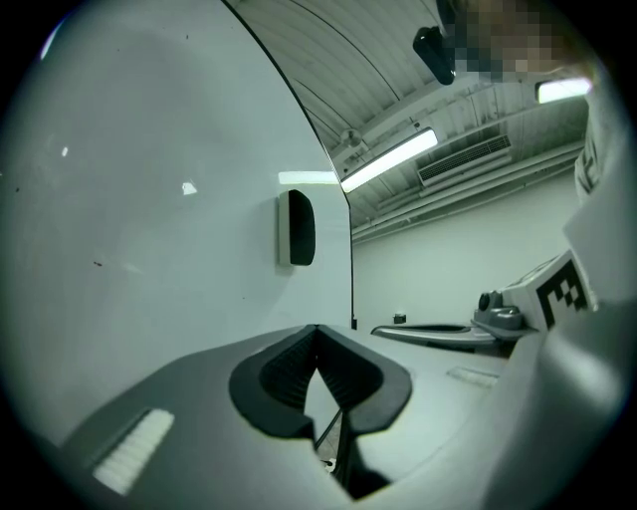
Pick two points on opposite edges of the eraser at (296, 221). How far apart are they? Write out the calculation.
Actual size ≈ 11.2 cm
Edge pixels: (296, 190), (296, 265)
Apparent size = 265 - 190 = 75 px
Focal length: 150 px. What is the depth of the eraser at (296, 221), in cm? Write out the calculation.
Distance from the camera = focal length * actual size / apparent size = 150 * 11.2 / 75 = 22.4 cm
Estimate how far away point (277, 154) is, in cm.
21.0
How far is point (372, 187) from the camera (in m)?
1.821
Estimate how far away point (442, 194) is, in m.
1.357
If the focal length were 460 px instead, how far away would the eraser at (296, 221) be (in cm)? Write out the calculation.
Distance from the camera = focal length * actual size / apparent size = 460 * 11.2 / 75 = 68.7 cm
